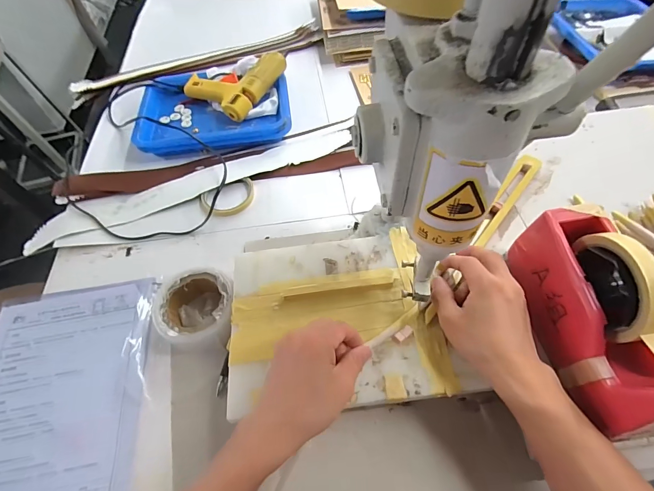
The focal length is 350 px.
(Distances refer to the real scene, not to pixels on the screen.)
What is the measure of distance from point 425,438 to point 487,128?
1.121 ft

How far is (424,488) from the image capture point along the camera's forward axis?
14.47 inches

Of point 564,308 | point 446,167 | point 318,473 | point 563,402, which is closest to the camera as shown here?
point 446,167

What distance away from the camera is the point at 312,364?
1.001ft

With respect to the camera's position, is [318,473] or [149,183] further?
[149,183]

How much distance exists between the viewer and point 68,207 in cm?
56.4

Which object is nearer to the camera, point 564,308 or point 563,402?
point 563,402

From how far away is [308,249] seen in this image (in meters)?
0.454

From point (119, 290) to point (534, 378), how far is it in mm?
520

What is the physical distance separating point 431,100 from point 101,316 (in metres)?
0.499

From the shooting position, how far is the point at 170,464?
37.9 cm

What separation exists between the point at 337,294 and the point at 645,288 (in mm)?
277

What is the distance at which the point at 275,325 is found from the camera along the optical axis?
0.401 m

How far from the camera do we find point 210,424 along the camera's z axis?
0.395 meters

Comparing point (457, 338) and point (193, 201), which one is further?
point (193, 201)

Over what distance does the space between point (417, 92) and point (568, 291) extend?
0.256 m

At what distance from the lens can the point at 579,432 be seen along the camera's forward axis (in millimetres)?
280

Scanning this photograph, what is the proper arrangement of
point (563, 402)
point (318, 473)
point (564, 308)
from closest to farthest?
1. point (563, 402)
2. point (564, 308)
3. point (318, 473)

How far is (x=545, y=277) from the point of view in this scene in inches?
13.72

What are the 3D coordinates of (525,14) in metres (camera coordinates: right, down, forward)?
(0.084, -0.098, 0.148)

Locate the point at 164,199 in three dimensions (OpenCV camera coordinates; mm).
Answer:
(-269, -76, 579)

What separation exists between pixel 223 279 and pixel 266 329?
9.7cm

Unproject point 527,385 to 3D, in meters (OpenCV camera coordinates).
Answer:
(0.173, 0.121, 0.301)
